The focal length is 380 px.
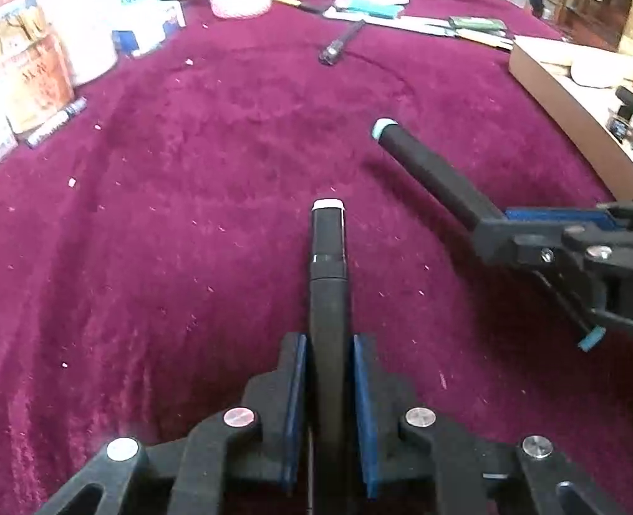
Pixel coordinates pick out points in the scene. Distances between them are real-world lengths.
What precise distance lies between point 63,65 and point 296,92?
8.69 inches

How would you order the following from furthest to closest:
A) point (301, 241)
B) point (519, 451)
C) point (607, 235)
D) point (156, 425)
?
point (301, 241) → point (156, 425) → point (607, 235) → point (519, 451)

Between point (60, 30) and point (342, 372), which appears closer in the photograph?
point (342, 372)

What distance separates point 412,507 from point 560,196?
0.20 meters

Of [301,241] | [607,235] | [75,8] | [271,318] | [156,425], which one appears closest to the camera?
[607,235]

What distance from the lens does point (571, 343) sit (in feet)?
0.48

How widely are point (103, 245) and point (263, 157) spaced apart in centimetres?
10.7

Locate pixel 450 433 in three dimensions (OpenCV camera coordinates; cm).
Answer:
(2.8, 3.7, 7.1)

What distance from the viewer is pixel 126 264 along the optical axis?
17.6 centimetres

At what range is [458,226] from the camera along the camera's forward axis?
0.627 feet

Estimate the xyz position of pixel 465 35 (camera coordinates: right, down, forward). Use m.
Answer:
(0.172, -0.255, 0.368)

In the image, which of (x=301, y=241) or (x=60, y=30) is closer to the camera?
(x=301, y=241)

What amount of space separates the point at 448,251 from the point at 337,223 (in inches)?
2.73

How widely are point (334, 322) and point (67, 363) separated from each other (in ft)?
0.40

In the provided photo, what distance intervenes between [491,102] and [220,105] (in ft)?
0.71

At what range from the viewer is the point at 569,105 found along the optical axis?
232mm

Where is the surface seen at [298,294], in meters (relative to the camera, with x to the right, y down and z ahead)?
(-0.008, 0.016, 0.167)

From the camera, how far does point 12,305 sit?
158 mm

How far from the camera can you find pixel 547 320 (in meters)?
0.15

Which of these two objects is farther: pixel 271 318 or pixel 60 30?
pixel 60 30

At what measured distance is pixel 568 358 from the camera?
0.14 metres

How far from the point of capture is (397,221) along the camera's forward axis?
19.3cm

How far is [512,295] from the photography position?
16.5cm
